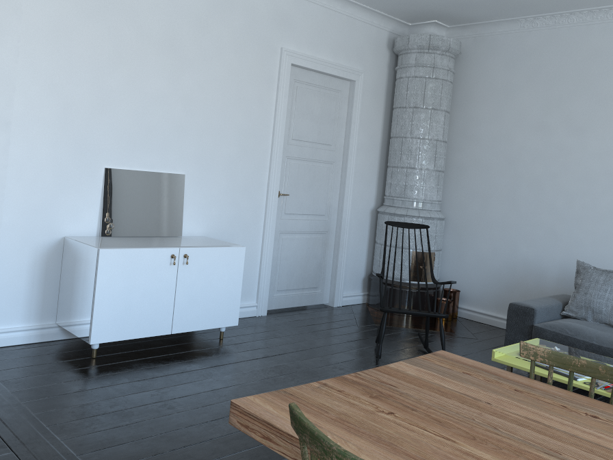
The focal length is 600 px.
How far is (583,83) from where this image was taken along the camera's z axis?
5570 mm

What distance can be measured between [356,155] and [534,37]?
2125mm

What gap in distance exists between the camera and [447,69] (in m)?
6.16

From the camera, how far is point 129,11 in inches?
170

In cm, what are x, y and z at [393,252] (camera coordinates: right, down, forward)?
(89, 22, 630)

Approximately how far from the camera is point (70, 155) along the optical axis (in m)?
4.18

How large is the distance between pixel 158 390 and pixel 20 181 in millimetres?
1673

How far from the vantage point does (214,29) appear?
4864mm

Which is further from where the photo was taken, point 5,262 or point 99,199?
point 99,199

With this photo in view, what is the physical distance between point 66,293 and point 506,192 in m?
4.24

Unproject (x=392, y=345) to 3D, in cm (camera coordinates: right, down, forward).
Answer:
(71, 94, 511)

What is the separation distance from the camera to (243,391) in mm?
3729

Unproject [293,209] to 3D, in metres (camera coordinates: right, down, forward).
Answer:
(-0.13, -0.21, 5.85)

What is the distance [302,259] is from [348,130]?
141cm

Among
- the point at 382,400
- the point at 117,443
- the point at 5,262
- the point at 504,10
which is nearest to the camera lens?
the point at 382,400

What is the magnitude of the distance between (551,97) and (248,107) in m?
2.94

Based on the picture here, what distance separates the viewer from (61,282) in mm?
4242

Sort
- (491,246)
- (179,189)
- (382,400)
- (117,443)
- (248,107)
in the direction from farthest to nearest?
(491,246)
(248,107)
(179,189)
(117,443)
(382,400)

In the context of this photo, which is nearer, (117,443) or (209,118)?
(117,443)

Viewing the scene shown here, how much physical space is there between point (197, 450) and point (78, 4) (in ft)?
9.94

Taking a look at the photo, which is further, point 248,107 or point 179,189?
point 248,107

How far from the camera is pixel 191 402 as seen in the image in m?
3.47

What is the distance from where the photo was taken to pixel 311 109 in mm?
5845
